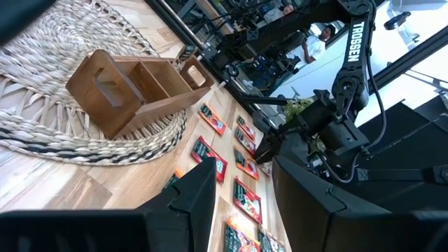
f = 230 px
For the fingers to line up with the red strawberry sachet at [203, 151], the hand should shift 4.9 cm to the left.
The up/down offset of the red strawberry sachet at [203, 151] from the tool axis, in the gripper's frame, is 11.7 cm down.
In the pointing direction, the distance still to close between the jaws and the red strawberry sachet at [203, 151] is 26.0 cm.
